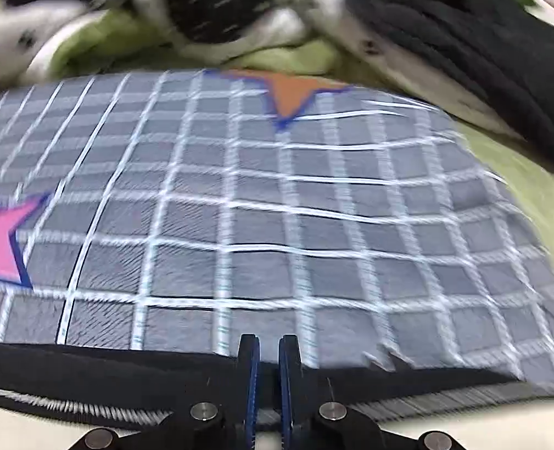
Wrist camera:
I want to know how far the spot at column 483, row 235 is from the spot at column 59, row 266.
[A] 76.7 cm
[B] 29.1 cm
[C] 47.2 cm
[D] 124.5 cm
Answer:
[B]
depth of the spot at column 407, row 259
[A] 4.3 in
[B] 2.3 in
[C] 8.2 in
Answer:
[C]
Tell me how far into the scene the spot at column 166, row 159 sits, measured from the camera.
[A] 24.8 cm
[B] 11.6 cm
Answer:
[A]
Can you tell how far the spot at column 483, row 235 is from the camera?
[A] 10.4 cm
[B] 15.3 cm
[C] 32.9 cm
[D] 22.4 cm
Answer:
[D]
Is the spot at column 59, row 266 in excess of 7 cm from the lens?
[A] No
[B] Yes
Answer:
[B]
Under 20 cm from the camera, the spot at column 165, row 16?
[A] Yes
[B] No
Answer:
[B]
